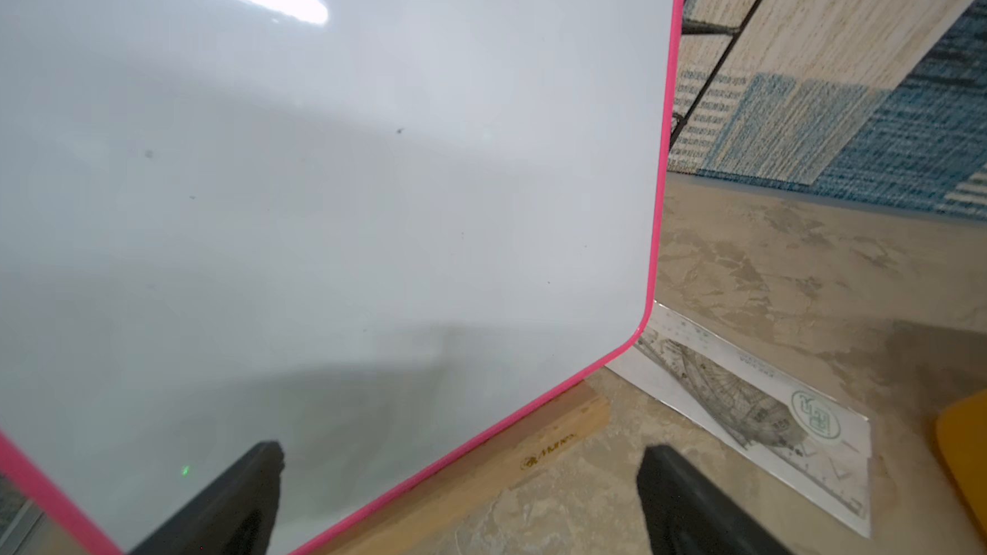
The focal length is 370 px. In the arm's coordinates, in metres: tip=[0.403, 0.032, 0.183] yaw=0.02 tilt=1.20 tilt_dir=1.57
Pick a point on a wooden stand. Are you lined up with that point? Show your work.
Wooden stand: pixel (574, 414)
Where the gripper would land if it went straight down: (451, 543)
Offset right in the image ≈ 0.064 m
Offset up in the image ≈ 0.048 m
Image right, in the arm's axes = (cos(yaw), sin(yaw)) = (cos(0.02), sin(0.02)) = (1.000, 0.020)
Image up, in the arm's axes = (-sin(yaw), cos(yaw)) = (-0.020, 1.000)
Move = offset right × image right + offset up × image up = 0.064 × (1.000, 0.020) + 0.048 × (-0.020, 1.000) = (0.063, 0.049) m
Target = tip + move = (0.403, 0.032) + (0.063, 0.049) = (0.466, 0.081) m
Distance to move = √(0.063² + 0.049²) = 0.080 m
Lined up (within 0.02 m)? 0.080 ≥ 0.02, so no
